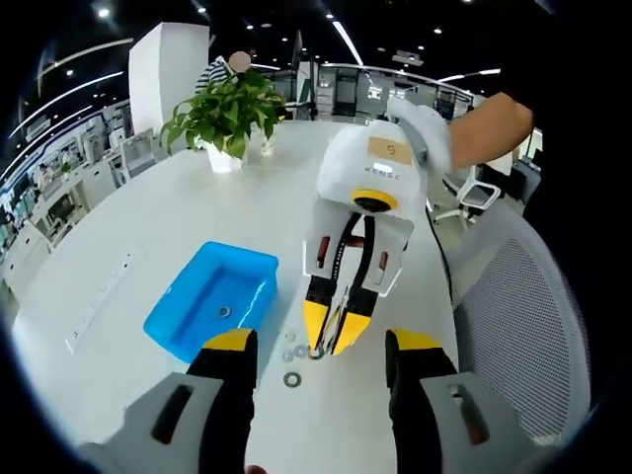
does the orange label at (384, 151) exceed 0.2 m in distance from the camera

no

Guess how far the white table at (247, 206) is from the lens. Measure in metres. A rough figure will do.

It's 0.45 m away.

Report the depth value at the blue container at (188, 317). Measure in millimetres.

228 mm, roughly.

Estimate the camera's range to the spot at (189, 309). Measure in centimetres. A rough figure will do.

Around 24 cm.

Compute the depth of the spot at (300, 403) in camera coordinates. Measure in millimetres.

Roughly 167 mm from the viewpoint.

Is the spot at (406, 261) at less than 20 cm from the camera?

no

